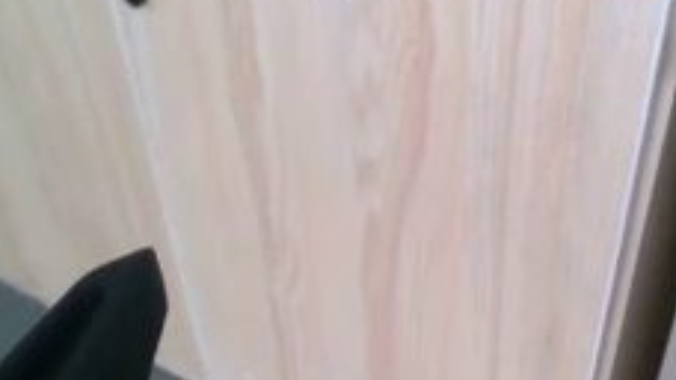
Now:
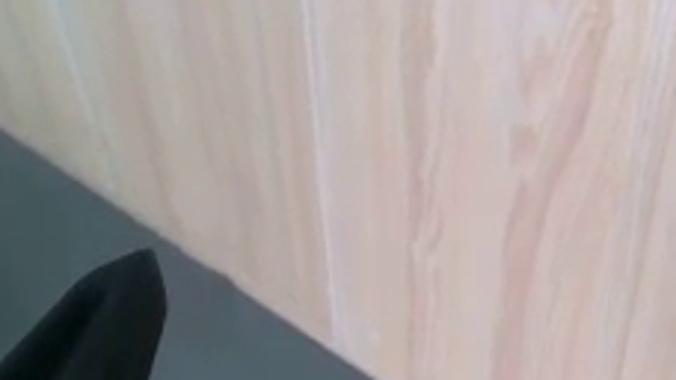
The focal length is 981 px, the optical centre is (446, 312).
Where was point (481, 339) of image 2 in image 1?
[355, 374]
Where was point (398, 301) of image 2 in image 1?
[267, 341]
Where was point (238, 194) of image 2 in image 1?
[89, 245]
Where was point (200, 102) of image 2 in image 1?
[34, 154]
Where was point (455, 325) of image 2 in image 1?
[327, 361]
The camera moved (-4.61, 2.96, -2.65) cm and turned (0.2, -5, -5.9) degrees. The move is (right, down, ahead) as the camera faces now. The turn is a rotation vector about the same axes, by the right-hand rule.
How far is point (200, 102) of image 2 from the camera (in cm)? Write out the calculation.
In image 1: (34, 154)
Lens distortion: small
With the camera's turn undone = (34, 154) rotated by (-0.2, 5, 5.9) degrees = (149, 126)
Shift in x = 149 - 200 = -51 px
Pixels from centre = 149 - 446 = -297 px
Depth = (focal length * move right - pixels from centre * move ahead) / shift = (981 * (-4.61) - (-297) * (-2.65)) / (-51) = (-4522.41 - 787.05) / (-51) = -5309.46 / (-51) = 104.1 cm
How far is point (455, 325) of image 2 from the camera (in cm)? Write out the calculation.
In image 1: (327, 361)
Lens distortion: small
With the camera's turn undone = (327, 361) rotated by (-0.2, 5, 5.9) degrees = (408, 356)
Shift in x = 408 - 455 = -47 px
Pixels from centre = 408 - 446 = -38 px
Depth = (focal length * move right - pixels from centre * move ahead) / shift = (981 * (-4.61) - (-38) * (-2.65)) / (-47) = (-4522.41 - 100.7) / (-47) = -4623.11 / (-47) = 98.4 cm
